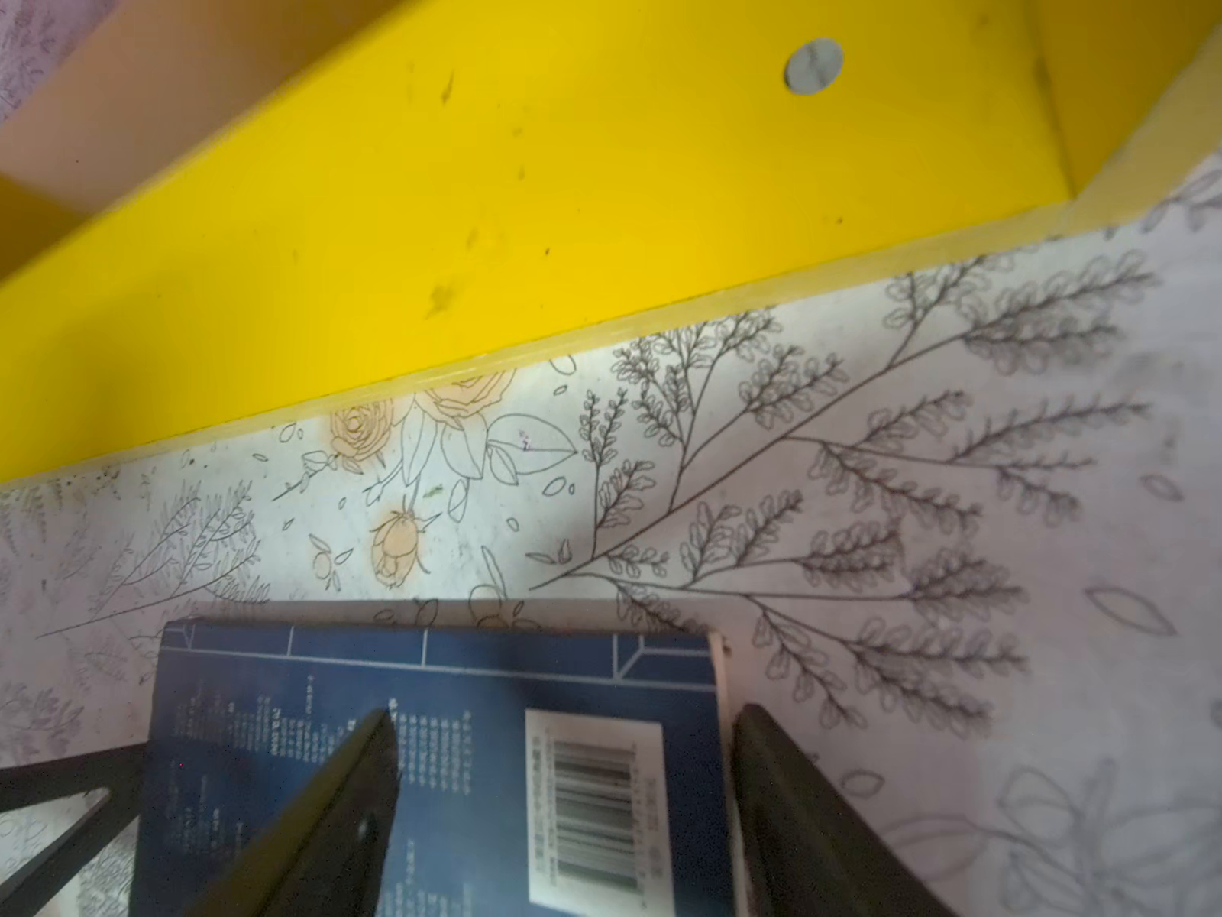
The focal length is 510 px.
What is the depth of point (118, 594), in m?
0.21
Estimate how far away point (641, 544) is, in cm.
11.1
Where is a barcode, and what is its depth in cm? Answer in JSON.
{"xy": [591, 772], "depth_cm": 10.0}
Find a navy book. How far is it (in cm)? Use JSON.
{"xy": [560, 810], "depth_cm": 10.2}
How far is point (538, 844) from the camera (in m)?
0.10
